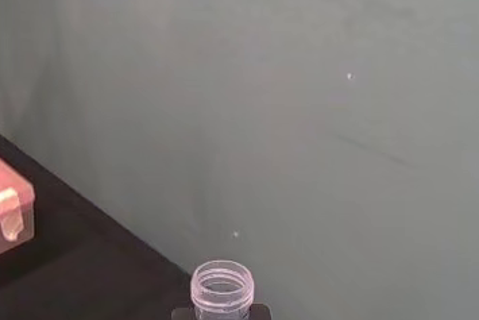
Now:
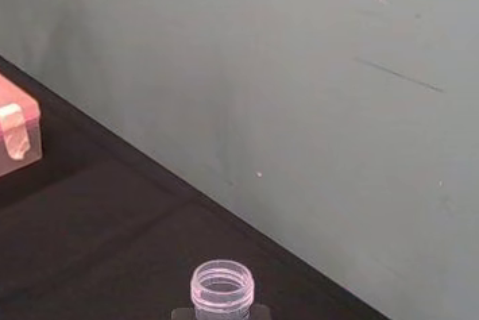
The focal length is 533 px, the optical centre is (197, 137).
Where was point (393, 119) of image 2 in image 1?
[363, 189]
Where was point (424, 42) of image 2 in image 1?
[391, 120]
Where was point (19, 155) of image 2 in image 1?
[13, 236]
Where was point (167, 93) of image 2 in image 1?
[148, 154]
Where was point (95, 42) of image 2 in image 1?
[77, 101]
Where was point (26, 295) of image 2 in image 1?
out of view
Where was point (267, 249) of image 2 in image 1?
out of view
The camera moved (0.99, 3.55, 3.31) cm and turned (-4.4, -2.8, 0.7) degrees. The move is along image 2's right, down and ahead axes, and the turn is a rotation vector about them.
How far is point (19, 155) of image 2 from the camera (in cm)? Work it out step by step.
Same point in image 1: (13, 236)
Lens distortion: small
Without the rotation = (13, 236) rotated by (4.4, 2.8, -0.7) degrees = (45, 195)
Parallax in y = 195 - 155 = 40 px
Pixels from centre = 195 - 137 = 58 px
Depth = (focal length × move down - pixels from centre × move ahead) / parallax = (533 × 3.55 - 58 × 3.31) / 40 = (1892.15 - 191.98) / 40 = 1700.17 / 40 = 42.5 cm
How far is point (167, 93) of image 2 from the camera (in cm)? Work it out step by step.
Same point in image 1: (148, 154)
Lens distortion: small
Without the rotation = (148, 154) rotated by (4.4, 2.8, -0.7) degrees = (174, 113)
Parallax in y = 113 - 93 = 20 px
Pixels from centre = 113 - 137 = -24 px
Depth = (focal length × move down - pixels from centre × move ahead) / parallax = (533 × 3.55 - (-24) × 3.31) / 20 = (1892.15 - (-79.44)) / 20 = 1971.59 / 20 = 98.6 cm
